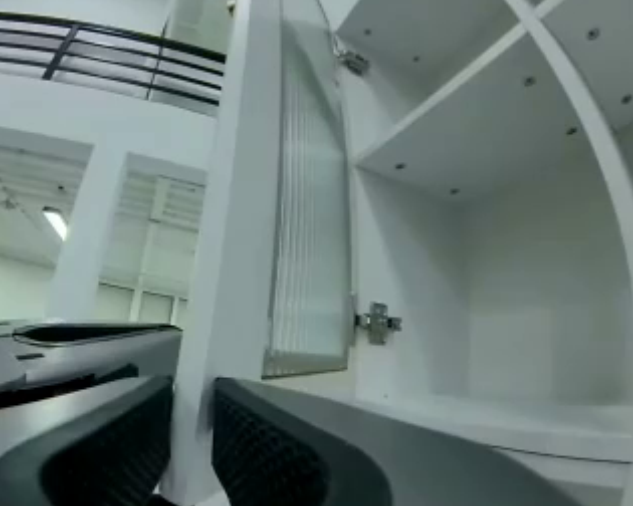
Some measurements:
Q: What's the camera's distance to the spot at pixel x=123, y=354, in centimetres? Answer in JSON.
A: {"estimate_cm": 10}
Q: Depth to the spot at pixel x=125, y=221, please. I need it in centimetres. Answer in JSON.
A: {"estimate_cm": 257}
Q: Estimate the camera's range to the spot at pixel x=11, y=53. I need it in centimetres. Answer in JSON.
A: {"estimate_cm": 123}
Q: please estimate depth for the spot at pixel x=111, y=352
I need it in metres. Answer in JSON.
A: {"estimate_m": 0.10}
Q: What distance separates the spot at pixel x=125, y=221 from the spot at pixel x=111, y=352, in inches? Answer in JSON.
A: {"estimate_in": 120}
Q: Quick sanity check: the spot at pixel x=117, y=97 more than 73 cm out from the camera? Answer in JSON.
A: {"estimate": true}
